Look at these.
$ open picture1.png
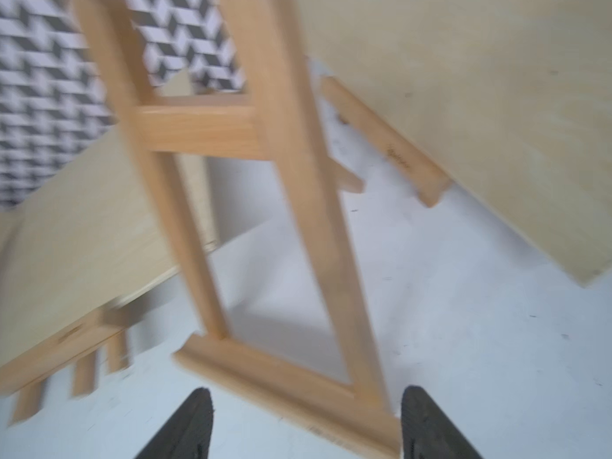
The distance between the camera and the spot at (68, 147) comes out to 456 millimetres.
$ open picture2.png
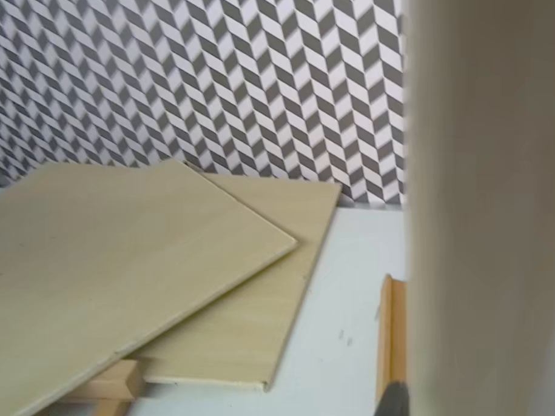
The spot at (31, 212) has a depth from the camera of 641 millimetres.
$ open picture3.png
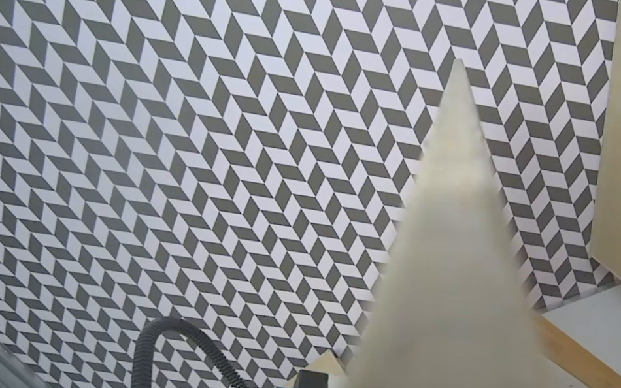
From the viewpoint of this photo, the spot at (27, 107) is 647 millimetres away.
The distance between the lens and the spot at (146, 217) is 679 millimetres.
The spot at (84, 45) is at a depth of 593 millimetres.
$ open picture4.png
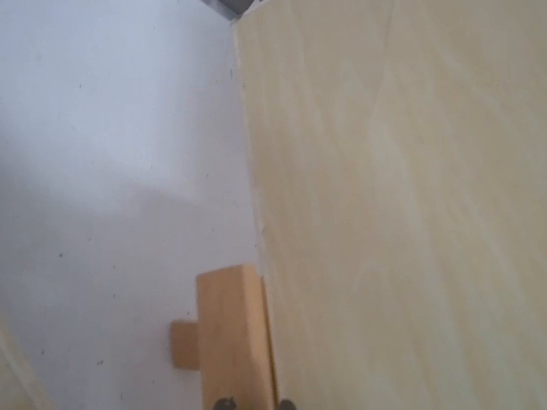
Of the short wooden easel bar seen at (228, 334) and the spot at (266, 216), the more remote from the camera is the spot at (266, 216).
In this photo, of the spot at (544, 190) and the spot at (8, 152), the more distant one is the spot at (8, 152).
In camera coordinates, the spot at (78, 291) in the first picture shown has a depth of 302 millimetres.
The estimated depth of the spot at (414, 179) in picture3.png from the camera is 563 millimetres.
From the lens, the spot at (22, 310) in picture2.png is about 480 millimetres away.
